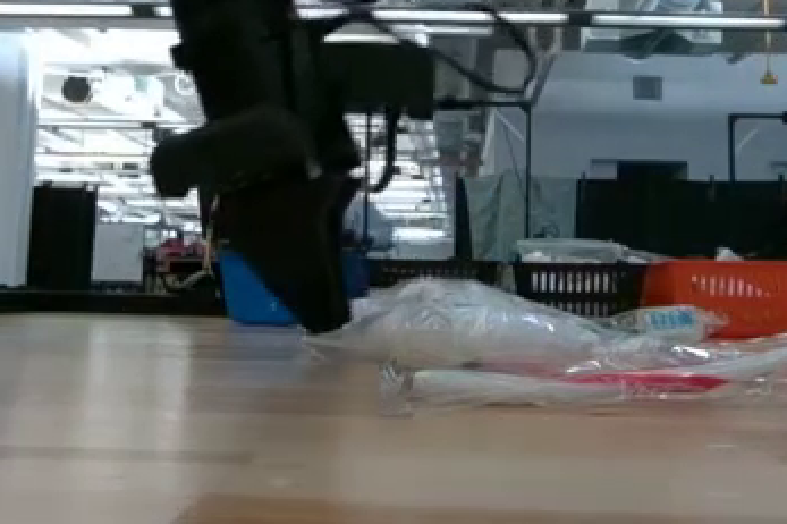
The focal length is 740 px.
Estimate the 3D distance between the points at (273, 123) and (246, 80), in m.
0.07
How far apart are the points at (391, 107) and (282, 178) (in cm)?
5.9
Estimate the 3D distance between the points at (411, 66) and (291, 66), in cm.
5.2
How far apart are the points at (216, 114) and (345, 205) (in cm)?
12.2
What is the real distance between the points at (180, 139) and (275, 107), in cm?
3.5
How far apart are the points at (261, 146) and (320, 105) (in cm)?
6.8
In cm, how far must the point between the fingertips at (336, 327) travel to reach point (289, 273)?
4.5
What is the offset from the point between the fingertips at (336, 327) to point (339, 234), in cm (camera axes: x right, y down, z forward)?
-0.2, -4.4, 1.9
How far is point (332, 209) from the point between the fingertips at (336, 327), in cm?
6.0
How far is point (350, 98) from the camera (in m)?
0.33
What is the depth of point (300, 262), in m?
0.32
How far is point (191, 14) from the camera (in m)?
0.33
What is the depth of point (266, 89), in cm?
32.4
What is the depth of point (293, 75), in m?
0.32
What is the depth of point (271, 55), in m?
0.33
